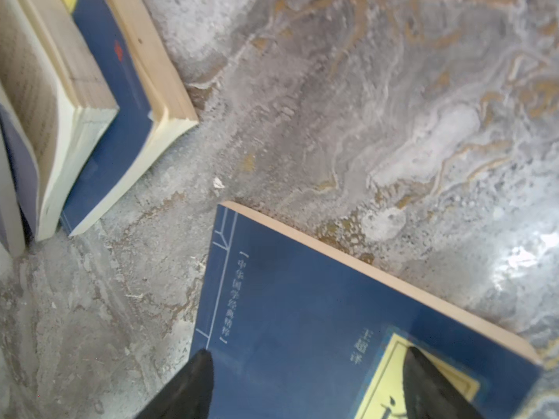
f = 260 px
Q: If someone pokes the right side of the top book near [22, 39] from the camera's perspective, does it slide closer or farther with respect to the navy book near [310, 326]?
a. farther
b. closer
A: a
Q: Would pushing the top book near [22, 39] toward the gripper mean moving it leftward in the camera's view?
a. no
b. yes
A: a
